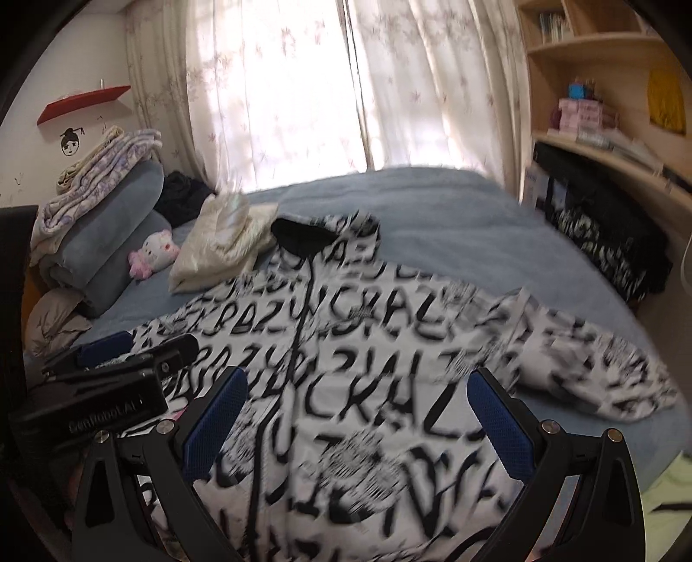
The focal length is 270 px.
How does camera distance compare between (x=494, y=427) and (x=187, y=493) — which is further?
(x=494, y=427)

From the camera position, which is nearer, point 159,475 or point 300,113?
point 159,475

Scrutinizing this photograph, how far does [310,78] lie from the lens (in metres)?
1.286

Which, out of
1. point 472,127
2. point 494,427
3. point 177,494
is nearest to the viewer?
point 177,494

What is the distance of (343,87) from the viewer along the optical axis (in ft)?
4.310

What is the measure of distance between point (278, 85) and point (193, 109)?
0.733 m

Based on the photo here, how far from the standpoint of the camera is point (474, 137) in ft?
4.352

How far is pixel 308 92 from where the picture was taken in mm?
1355

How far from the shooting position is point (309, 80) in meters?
1.300

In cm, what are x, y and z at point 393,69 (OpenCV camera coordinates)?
(26.4, -136.2, 118.7)

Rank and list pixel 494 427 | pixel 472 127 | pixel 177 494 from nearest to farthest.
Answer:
pixel 177 494 → pixel 494 427 → pixel 472 127

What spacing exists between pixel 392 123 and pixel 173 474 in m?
1.800

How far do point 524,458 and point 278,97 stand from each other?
1977 mm

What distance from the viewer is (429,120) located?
53.43 inches

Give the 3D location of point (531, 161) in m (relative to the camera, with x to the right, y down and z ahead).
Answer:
(1.137, -0.834, 1.244)

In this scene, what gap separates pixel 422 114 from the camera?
134.1cm

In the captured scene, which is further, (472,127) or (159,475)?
(472,127)

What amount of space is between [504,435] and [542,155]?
1.725m

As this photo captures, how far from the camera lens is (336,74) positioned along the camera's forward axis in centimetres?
125.5

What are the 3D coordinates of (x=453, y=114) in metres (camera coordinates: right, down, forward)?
(0.637, -1.104, 1.288)

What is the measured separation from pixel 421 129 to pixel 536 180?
2.568 feet

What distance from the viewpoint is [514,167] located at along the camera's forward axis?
4.340 ft

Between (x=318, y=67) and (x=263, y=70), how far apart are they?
15.27 inches
